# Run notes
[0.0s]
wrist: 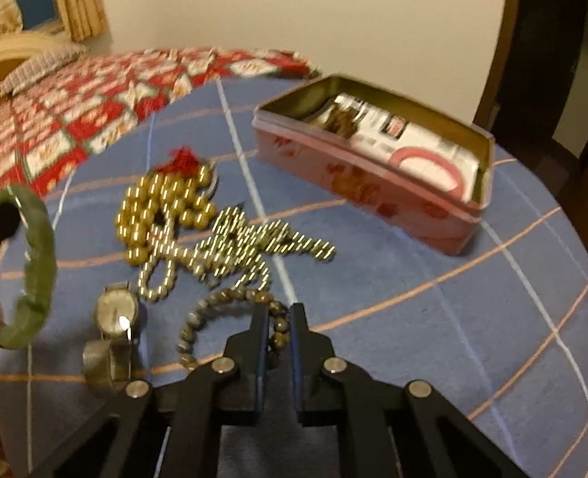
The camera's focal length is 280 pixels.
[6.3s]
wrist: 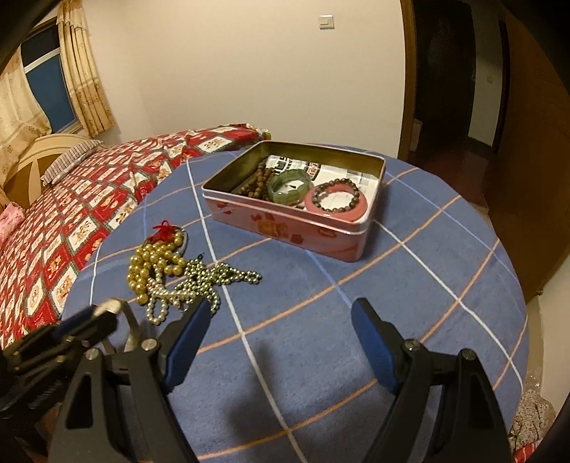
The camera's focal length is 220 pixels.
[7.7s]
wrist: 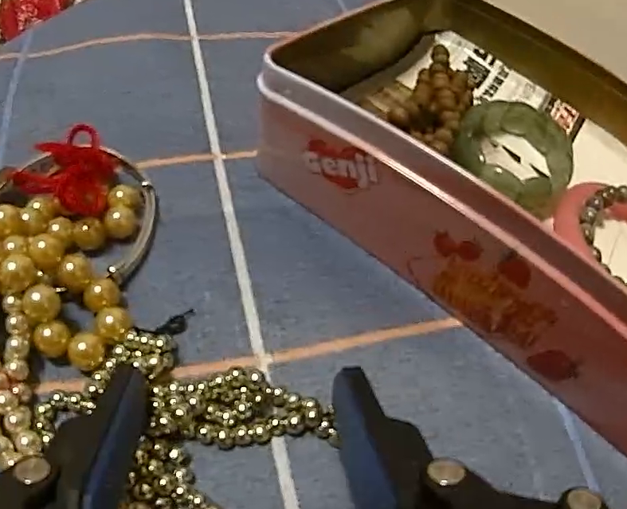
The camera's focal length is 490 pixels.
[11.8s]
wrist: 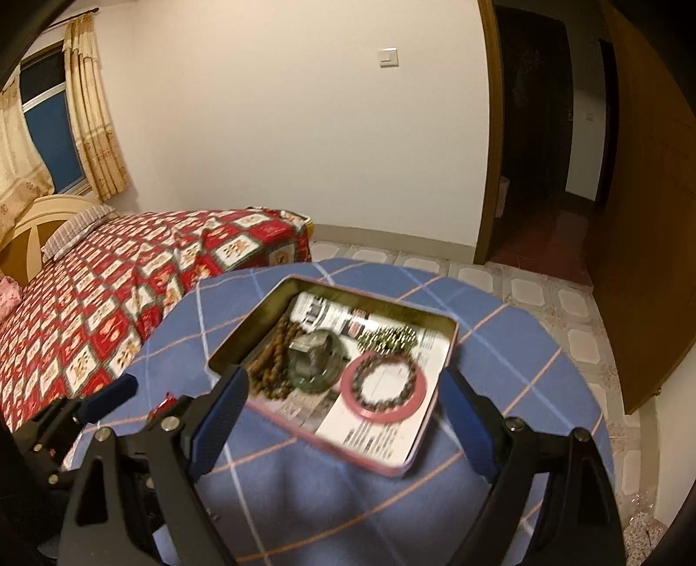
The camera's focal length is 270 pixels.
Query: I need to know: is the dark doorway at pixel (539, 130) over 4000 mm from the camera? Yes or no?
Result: no
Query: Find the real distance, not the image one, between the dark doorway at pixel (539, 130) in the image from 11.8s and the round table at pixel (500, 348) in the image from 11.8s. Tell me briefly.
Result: They're about 2739 mm apart.
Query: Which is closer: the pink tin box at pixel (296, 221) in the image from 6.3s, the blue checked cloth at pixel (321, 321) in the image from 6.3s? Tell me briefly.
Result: The closer one is the blue checked cloth.
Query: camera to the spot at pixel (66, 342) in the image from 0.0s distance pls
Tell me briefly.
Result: Estimated at 120 mm.
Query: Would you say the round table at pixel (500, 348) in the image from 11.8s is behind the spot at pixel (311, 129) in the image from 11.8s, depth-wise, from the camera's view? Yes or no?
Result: no
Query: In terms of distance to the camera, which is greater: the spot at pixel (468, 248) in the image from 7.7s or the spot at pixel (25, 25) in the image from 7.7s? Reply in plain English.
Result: Looks like the spot at pixel (25, 25) in the image from 7.7s.
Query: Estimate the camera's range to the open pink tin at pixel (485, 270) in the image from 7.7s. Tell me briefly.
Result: I'd say 134 mm.
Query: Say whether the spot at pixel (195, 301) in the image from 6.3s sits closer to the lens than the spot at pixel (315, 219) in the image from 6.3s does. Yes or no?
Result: yes
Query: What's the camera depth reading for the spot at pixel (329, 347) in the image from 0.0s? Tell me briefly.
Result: That's 90 mm.
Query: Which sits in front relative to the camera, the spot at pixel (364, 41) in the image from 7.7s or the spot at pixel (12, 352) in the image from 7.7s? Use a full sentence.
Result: It looks like the spot at pixel (12, 352) in the image from 7.7s is nearer.
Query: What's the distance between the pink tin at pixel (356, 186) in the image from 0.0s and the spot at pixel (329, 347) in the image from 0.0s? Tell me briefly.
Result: Best guess: 134 mm.
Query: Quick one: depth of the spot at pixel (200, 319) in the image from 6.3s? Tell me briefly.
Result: 98 mm or so.
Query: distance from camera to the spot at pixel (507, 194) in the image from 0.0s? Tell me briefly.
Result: 225 mm from the camera.
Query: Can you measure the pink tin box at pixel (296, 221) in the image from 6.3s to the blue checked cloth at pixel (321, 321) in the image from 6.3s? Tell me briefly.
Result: Somewhere around 91 mm.
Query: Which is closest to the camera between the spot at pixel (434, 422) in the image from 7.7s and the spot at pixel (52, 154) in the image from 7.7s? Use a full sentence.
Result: The spot at pixel (434, 422) in the image from 7.7s is closer to the camera.
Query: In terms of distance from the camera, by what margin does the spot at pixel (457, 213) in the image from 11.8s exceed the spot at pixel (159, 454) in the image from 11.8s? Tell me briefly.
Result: Roughly 1134 mm farther from the camera.
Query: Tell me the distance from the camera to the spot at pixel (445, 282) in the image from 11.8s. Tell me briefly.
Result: Its depth is about 319 mm.
